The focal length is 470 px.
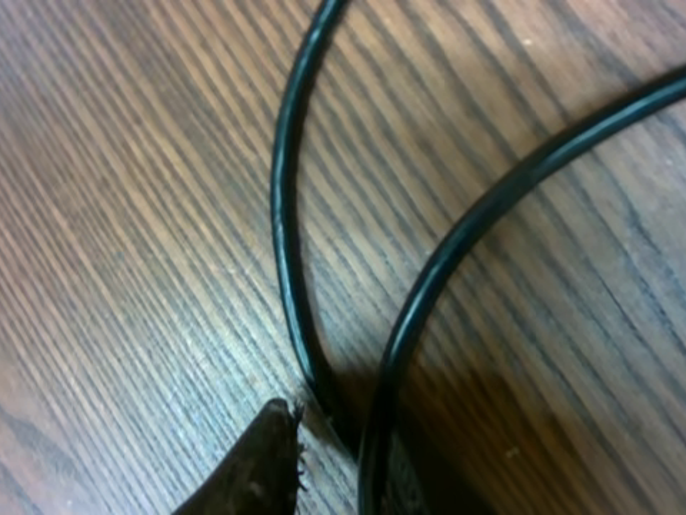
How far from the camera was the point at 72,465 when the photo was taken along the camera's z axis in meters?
0.126

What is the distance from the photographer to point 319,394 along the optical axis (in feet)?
0.333

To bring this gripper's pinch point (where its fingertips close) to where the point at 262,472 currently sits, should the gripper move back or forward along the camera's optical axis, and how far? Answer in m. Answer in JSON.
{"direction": "back", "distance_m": 0.030}

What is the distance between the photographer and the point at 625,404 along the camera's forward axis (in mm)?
86

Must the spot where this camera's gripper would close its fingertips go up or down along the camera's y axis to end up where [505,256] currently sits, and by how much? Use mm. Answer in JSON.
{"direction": "up", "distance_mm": 35}

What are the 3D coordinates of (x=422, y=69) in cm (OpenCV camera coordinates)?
(1.6, -3.8, 9.2)

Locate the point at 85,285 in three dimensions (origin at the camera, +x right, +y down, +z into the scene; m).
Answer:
(-0.067, 0.007, 0.120)

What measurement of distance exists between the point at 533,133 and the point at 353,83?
37mm

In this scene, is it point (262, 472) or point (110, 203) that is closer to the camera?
point (262, 472)

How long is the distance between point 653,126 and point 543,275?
0.032 meters

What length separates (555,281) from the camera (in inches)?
3.45

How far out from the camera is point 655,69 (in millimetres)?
80

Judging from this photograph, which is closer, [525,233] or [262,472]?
[262,472]

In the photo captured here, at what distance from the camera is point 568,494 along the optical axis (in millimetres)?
90

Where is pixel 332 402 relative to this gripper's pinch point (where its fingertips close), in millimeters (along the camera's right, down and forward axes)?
(-3, -3, 6)

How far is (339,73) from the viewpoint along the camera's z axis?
9.7cm

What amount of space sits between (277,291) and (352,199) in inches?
1.05

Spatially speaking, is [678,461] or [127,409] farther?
[127,409]

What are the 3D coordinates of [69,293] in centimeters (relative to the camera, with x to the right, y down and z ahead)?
(-7.2, 1.0, 12.2)

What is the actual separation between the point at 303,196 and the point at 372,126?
2.1 centimetres

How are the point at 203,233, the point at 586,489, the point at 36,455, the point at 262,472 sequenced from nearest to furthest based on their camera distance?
the point at 262,472, the point at 586,489, the point at 203,233, the point at 36,455

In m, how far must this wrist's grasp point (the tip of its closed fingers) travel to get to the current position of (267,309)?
0.031

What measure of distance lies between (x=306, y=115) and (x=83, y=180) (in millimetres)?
62

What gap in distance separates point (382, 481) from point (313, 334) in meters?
0.035

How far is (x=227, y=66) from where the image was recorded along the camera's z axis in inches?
4.11

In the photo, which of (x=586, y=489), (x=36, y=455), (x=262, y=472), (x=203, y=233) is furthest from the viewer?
(x=36, y=455)

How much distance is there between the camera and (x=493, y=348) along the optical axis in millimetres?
92
